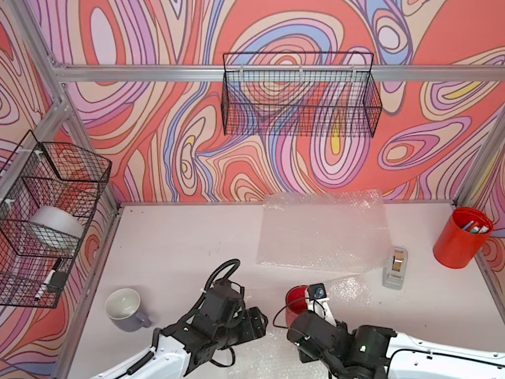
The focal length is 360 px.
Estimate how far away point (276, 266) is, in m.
1.055
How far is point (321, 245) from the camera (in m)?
1.105
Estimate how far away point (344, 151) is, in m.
1.126
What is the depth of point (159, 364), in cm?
53.9
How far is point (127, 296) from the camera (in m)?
0.906
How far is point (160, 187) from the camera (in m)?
1.213
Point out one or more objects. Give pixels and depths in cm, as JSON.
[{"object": "red pen holder cup", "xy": [459, 243], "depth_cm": 98.8}, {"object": "flat bubble wrap sheet stack", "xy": [349, 227], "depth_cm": 114.7}, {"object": "lavender ceramic mug", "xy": [127, 316], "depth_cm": 87.3}]
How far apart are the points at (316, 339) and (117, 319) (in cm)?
53.4
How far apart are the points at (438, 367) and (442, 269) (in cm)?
64.1
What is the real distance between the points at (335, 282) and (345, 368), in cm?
45.7
